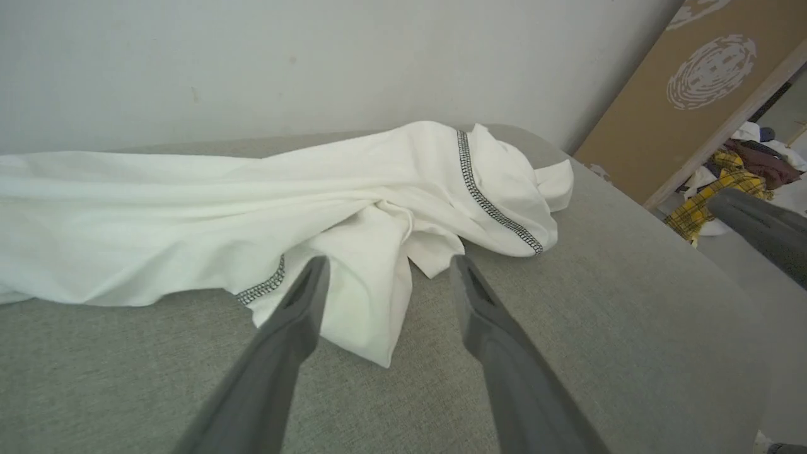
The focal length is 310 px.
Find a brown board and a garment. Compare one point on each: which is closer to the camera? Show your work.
Brown board: at (687, 94), depth ≈ 63.8 cm
Garment: at (252, 207), depth ≈ 18.4 cm
Depths: 18.4 < 63.8
Answer: garment
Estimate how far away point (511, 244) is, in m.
0.24
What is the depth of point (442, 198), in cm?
22.3
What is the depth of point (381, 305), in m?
0.15
